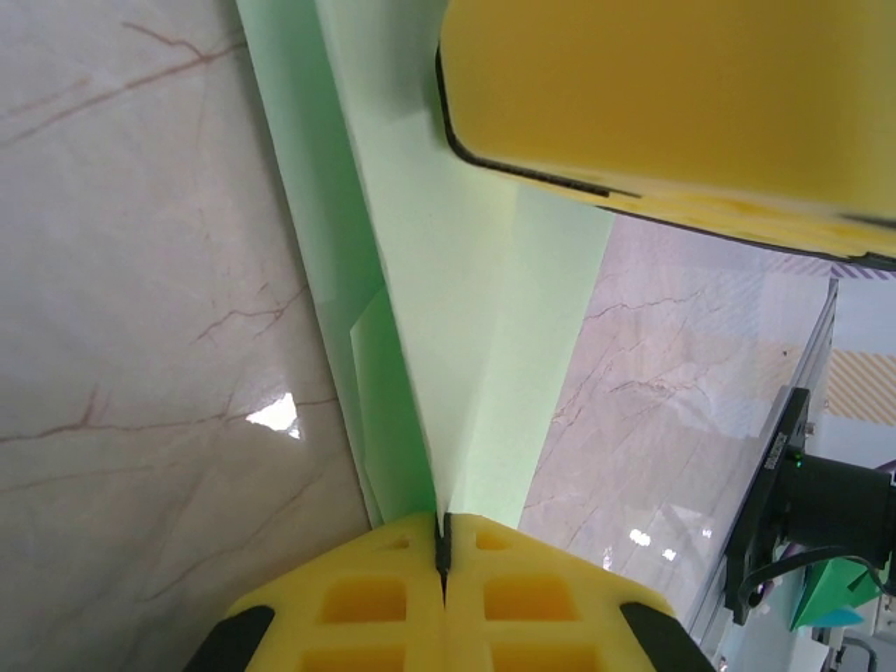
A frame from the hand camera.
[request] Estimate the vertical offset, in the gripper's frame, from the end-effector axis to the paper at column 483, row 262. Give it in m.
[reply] 0.042 m up
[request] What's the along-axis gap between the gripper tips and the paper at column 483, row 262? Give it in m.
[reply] 0.024 m
